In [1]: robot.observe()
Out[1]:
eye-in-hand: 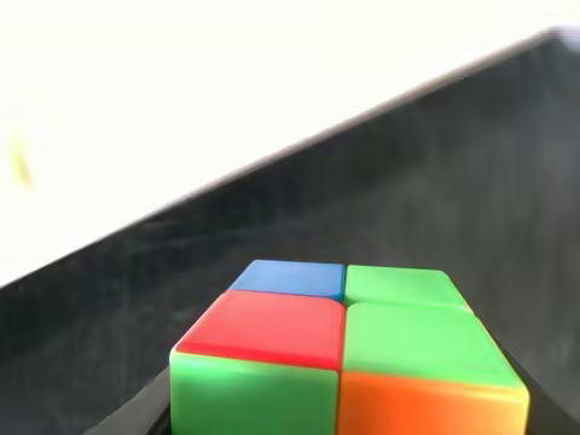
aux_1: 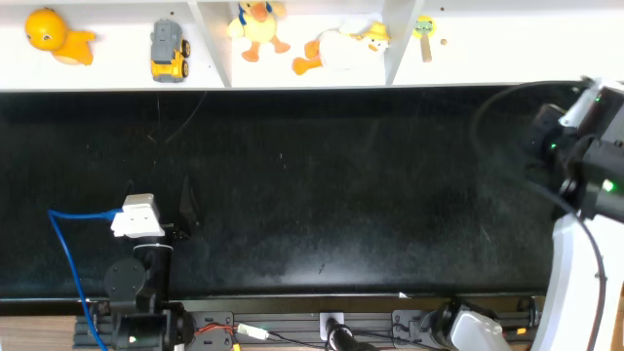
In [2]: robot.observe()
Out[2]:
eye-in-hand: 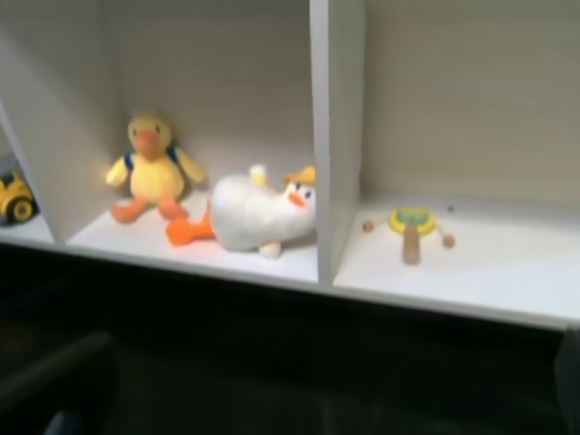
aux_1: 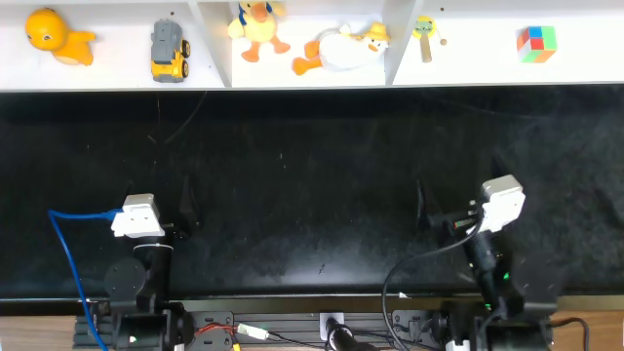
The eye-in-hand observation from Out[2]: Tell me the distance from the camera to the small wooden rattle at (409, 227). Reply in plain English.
Estimated at 0.424m.
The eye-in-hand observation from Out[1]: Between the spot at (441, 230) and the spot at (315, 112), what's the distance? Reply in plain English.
Close to 0.141m.
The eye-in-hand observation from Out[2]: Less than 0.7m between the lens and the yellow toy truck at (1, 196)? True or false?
True.
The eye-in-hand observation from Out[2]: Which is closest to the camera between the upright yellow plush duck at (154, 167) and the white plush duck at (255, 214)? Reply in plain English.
The white plush duck is the nearer one.
